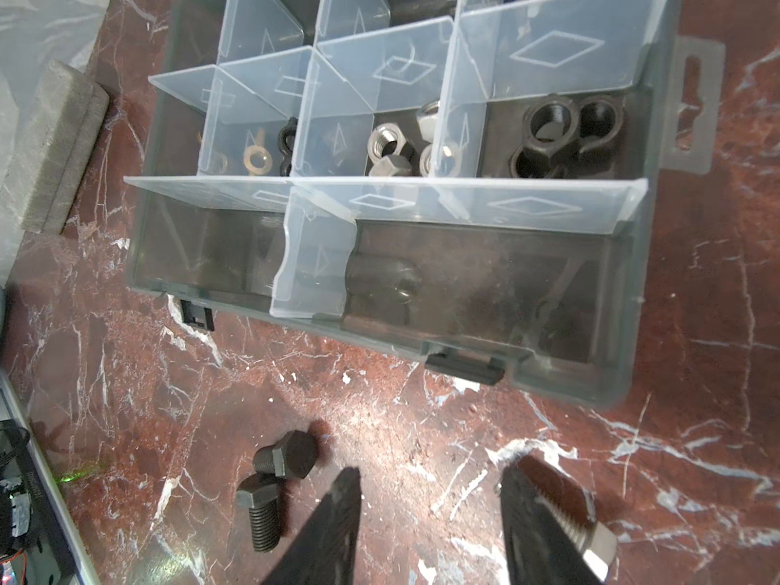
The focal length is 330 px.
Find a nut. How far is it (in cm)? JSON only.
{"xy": [427, 114], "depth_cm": 17.4}
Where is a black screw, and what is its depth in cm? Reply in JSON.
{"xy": [258, 490], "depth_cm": 20.0}
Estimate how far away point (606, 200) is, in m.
0.112
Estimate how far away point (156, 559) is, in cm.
26.1
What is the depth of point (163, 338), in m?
0.282
